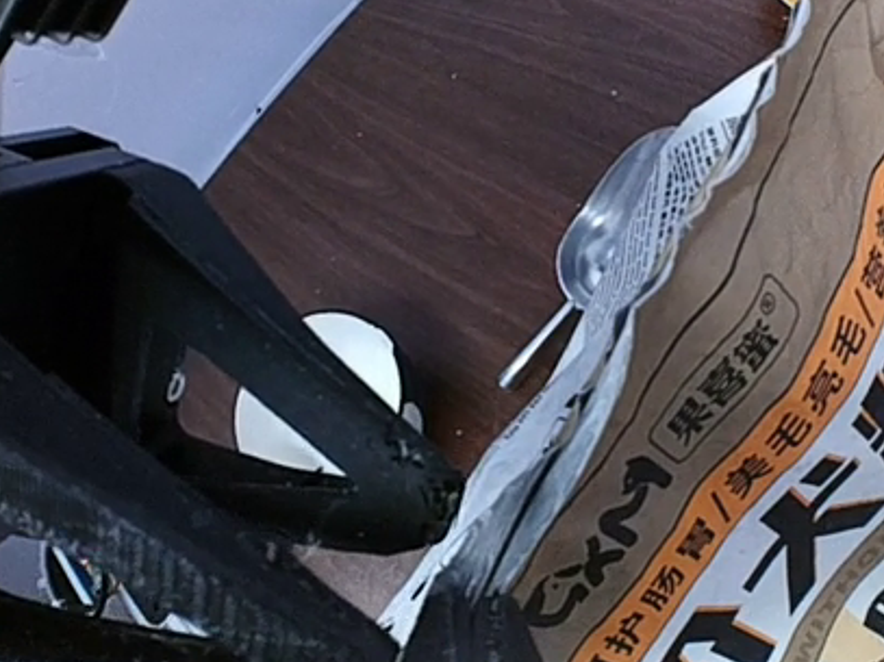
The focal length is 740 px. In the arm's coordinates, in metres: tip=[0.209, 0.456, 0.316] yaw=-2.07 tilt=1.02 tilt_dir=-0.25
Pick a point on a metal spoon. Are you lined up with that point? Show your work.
Metal spoon: pixel (591, 235)
Where the gripper would land if lowered vertically: (473, 624)
Gap right in the image ≈ -0.027 m, ignoring height (the point only appears right of the landing spot because of the viewpoint)
Gap up in the image ≈ 0.215 m
Image right, in the arm's axes = (cos(yaw), sin(yaw)) = (cos(-2.07), sin(-2.07)) = (-0.479, -0.878)
Image up, in the arm's axes = (-sin(yaw), cos(yaw)) = (0.878, -0.479)
Move = gap right × image right + gap up × image up = -0.027 × (-0.479, -0.878) + 0.215 × (0.878, -0.479) = (0.202, -0.079) m
Goal = tip + move = (0.209, 0.456) + (0.202, -0.079) = (0.411, 0.377) m
Length of the move = √(0.202² + (-0.079)²) = 0.217 m
Lined up (within 0.02 m)? 0.217 ≥ 0.02, so no
